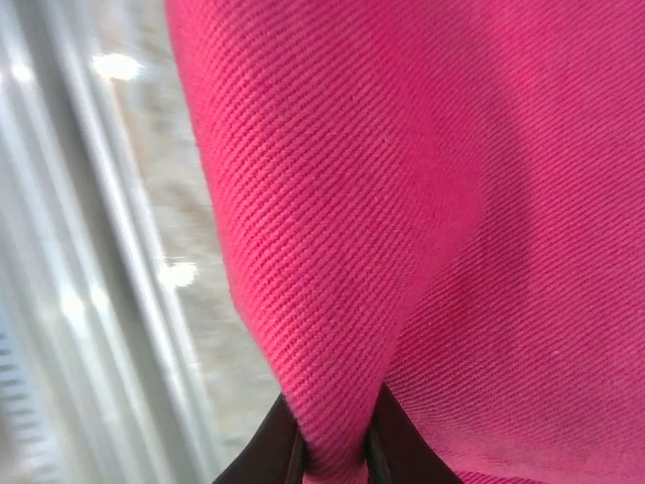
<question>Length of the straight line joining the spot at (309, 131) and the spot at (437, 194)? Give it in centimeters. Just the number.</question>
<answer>3.7</answer>
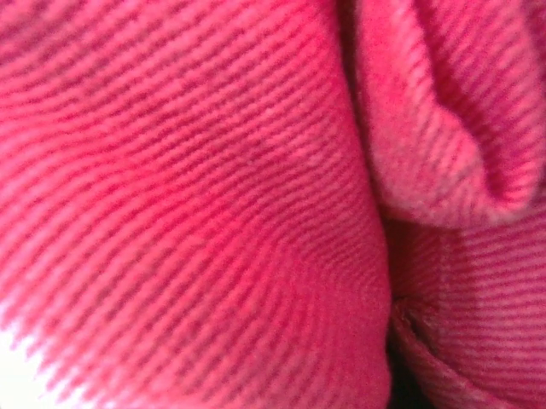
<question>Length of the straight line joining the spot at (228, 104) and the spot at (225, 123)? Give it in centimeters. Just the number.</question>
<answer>0.3</answer>
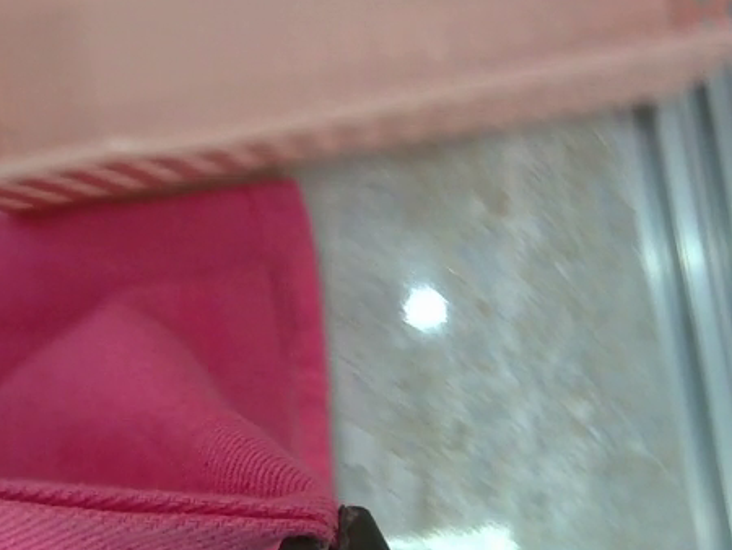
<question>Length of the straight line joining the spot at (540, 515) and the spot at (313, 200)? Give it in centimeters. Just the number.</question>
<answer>15.0</answer>
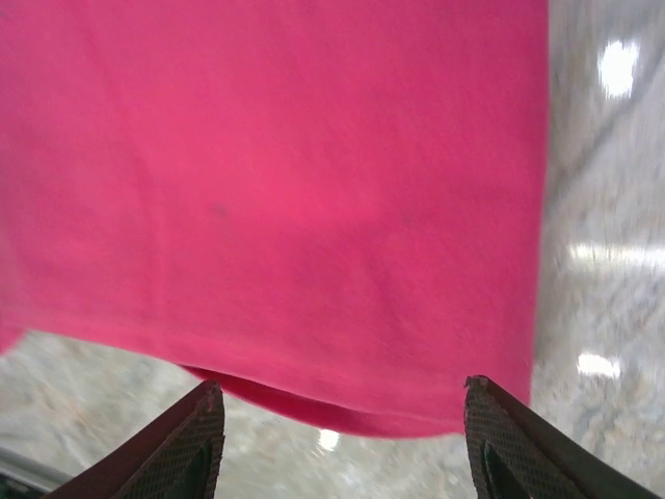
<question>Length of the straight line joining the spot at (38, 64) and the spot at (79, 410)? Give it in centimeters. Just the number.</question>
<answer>31.6</answer>
